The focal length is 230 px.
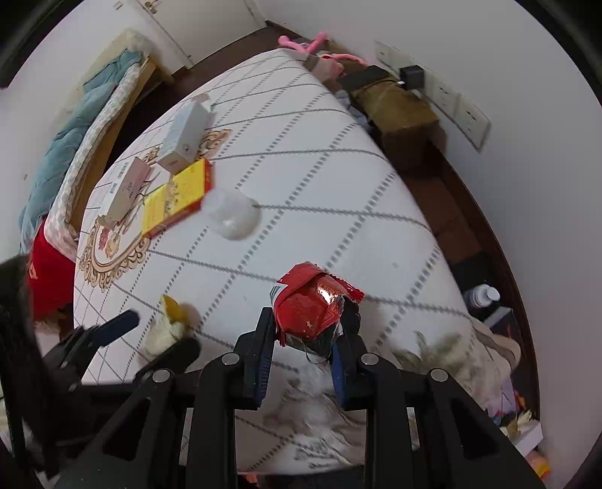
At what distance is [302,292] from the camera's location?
0.107 m

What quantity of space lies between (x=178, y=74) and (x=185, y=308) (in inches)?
102.34

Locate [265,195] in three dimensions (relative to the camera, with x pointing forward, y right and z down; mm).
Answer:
(184, -27, -49)

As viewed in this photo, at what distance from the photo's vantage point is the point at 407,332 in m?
0.123

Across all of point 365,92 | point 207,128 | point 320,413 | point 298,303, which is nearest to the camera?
point 298,303

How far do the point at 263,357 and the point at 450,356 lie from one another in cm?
11.2

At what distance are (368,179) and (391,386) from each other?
0.459ft

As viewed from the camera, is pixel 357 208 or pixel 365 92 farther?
pixel 365 92

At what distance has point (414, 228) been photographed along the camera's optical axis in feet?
0.455

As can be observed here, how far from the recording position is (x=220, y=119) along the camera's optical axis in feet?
0.811

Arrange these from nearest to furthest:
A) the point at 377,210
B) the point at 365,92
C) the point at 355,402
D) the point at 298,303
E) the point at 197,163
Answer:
the point at 355,402, the point at 298,303, the point at 377,210, the point at 197,163, the point at 365,92

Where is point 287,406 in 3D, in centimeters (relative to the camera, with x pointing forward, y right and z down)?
(13.2, -0.8, 10.1)

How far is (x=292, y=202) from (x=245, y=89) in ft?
0.712

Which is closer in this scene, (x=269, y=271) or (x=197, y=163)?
(x=269, y=271)

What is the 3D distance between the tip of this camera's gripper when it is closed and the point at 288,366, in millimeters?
39

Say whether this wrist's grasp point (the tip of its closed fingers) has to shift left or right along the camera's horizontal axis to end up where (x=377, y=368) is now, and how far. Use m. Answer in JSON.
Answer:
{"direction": "right", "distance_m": 0.025}

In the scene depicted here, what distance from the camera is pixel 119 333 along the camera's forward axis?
5.66 inches

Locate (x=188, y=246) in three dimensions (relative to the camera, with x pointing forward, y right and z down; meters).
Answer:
(0.198, -0.102, -0.009)

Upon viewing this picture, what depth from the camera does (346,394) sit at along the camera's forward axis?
6.2 cm

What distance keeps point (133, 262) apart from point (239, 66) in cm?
35.8

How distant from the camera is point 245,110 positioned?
0.770 ft

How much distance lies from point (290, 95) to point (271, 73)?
0.087 metres

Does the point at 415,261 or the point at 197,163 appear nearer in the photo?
the point at 415,261

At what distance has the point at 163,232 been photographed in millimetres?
217

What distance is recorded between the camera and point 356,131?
0.175 m

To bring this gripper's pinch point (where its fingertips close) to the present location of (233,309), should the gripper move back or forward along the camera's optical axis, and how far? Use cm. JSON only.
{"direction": "forward", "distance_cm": 3.5}

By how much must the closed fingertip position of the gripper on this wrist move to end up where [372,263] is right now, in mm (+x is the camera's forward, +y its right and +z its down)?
(13, 45, -32)
